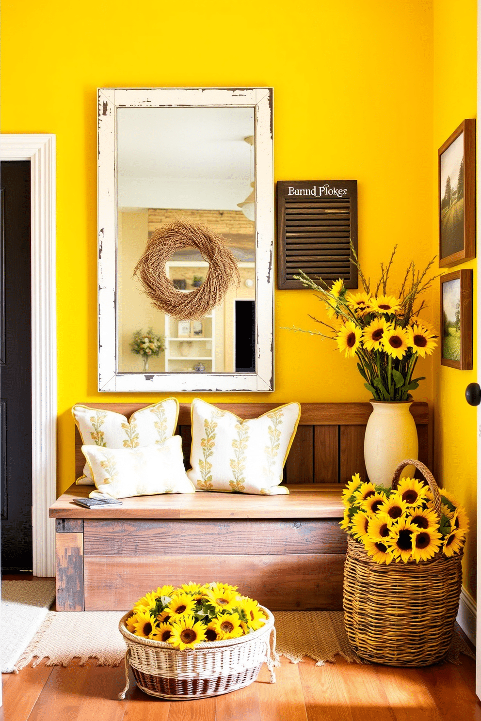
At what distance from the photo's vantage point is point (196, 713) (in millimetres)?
1854

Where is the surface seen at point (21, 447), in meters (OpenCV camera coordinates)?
(-1.06, 0.42, 3.08)

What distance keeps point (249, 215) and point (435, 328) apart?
3.30ft

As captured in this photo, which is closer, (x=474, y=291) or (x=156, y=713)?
(x=156, y=713)

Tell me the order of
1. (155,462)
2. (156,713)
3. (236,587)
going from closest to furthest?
(156,713)
(236,587)
(155,462)

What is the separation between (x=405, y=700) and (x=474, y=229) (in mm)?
1614

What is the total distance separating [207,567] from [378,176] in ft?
6.30

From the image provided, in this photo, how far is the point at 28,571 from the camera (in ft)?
10.0

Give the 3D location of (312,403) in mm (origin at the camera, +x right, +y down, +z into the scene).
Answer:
(333, 202, 2959)

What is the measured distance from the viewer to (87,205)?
301 cm

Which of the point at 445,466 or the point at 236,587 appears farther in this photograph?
the point at 445,466

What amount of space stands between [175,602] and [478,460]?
1030mm

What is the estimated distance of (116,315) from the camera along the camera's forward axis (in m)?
2.97

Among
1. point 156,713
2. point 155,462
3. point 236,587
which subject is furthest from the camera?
point 155,462

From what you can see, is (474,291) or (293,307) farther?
(293,307)

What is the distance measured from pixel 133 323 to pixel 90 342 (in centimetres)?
24

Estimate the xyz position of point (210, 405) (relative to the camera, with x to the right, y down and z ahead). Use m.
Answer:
(-0.13, 0.20, 2.87)

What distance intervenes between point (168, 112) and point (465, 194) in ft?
4.63

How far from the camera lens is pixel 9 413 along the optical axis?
3.08 meters

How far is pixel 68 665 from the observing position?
212 cm

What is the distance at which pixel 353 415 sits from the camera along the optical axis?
9.70ft

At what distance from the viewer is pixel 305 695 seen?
195cm

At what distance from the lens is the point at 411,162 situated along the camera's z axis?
2.99 metres
